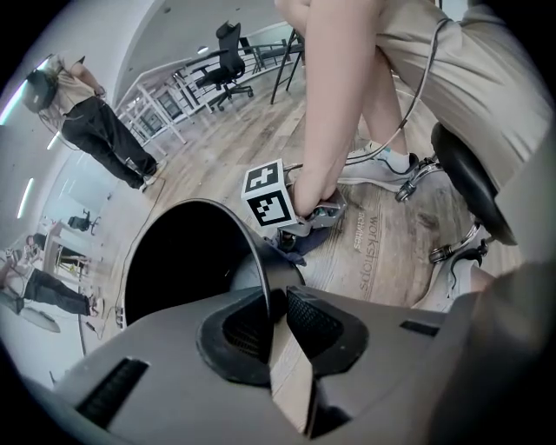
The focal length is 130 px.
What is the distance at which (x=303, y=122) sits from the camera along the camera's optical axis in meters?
0.601

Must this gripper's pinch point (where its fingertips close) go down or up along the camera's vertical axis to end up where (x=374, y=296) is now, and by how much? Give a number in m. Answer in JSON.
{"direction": "down", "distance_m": 0.123}

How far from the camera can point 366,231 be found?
31.3 cm

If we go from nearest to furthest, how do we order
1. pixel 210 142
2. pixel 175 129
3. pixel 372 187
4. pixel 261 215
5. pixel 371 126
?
pixel 261 215 → pixel 371 126 → pixel 372 187 → pixel 210 142 → pixel 175 129

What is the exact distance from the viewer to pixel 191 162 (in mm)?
743

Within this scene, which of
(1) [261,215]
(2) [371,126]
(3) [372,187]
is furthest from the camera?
(3) [372,187]

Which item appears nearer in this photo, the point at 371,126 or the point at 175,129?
the point at 371,126

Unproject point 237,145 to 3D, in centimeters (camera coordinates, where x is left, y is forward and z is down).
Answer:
(23.2, 65.4, -42.9)

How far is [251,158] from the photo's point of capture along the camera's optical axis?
56.1cm

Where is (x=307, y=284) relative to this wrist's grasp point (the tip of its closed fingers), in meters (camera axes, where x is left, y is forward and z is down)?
(-0.060, 0.189, 0.099)

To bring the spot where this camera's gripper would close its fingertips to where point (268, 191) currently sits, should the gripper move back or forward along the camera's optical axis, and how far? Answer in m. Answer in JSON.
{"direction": "forward", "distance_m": 0.058}

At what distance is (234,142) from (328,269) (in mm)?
791

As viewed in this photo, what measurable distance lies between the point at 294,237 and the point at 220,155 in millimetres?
685

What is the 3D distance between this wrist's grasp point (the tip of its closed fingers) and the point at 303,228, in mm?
111

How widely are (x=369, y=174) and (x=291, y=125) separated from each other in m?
0.515

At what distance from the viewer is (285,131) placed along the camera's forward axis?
595 millimetres

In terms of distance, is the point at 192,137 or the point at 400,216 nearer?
the point at 400,216

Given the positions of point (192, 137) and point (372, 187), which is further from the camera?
point (192, 137)

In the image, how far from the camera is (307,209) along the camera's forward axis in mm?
207

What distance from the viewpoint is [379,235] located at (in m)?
0.299

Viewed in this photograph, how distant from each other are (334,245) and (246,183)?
260mm

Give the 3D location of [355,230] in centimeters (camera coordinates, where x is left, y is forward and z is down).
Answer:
(-20.5, 32.2, 2.3)

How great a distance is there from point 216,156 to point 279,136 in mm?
371

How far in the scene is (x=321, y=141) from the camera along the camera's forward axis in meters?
0.157

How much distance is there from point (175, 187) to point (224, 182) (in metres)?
0.428

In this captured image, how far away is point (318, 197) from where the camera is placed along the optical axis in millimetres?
200

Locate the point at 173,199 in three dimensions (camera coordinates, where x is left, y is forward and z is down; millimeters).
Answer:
(599, 620, -129)
